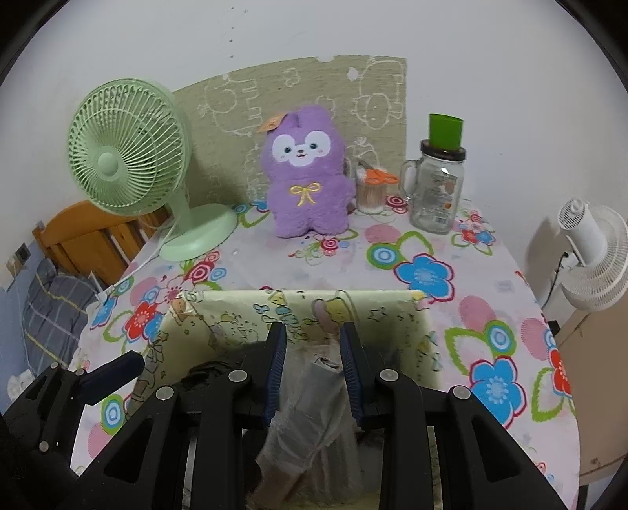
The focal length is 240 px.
> Does the surface at [112, 276] fall at a range of less than 300 mm from the camera?
[A] No
[B] Yes
[A]
> Which one is deeper in the image, the surface at [300, 331] or the surface at [489, 279]?
[A] the surface at [300, 331]
[B] the surface at [489, 279]
[B]
> Measure the straight-line distance from the surface at [160, 338] to the surface at [436, 311].
[A] 278 mm
[B] 859 mm
[C] 489 mm
[A]
> What is the direct line distance between the surface at [112, 276] and the surface at [489, 279]?
[A] 1083 mm
[B] 523 mm
[A]
> What depth does the camera see the surface at [371, 129] at?
[A] 379 mm
[B] 209 mm
[C] 687 mm
[A]
> Which is at a greater distance from the camera, the surface at [436, 311] or the surface at [160, 338]?
[A] the surface at [160, 338]
[B] the surface at [436, 311]
[B]
